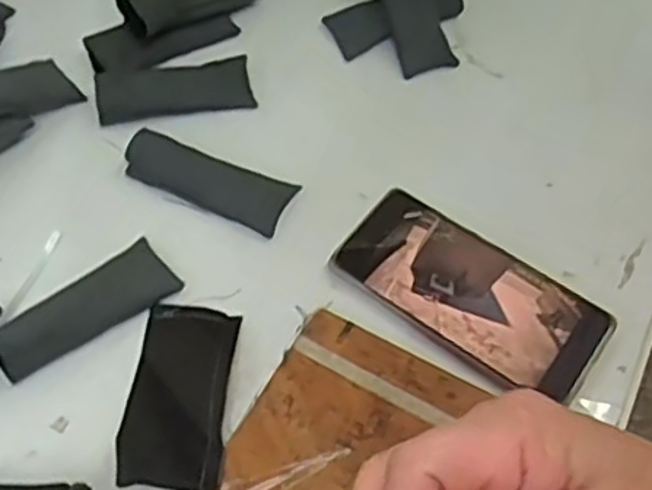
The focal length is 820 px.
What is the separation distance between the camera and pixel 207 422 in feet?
1.434

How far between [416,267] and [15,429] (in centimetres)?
24.0

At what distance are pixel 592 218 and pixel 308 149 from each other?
0.639 ft

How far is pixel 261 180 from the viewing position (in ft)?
1.731

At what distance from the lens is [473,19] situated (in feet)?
2.034

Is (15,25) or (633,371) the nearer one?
(633,371)

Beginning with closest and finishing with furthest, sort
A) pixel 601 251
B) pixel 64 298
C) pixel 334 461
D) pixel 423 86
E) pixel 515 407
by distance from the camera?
pixel 515 407, pixel 334 461, pixel 64 298, pixel 601 251, pixel 423 86

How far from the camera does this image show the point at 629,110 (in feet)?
1.904

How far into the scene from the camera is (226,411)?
454 millimetres

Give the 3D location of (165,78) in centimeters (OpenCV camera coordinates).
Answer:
(-10.9, -11.4, 56.4)

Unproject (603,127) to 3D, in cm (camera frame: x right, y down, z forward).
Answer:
(19.6, -8.3, 56.9)

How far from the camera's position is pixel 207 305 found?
48.7cm

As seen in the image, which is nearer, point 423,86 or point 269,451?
point 269,451

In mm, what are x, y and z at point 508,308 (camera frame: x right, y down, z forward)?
(108, 37, 479)

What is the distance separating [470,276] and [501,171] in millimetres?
98

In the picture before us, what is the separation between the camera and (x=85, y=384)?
46.0 centimetres

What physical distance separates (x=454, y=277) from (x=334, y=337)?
0.272 feet

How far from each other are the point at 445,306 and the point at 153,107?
0.236 m

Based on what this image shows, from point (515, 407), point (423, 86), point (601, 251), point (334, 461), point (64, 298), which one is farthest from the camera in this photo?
point (423, 86)

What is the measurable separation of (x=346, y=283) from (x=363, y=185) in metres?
0.082

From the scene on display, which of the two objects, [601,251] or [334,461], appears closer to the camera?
[334,461]

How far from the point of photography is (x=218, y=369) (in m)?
0.462

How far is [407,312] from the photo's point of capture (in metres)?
0.479
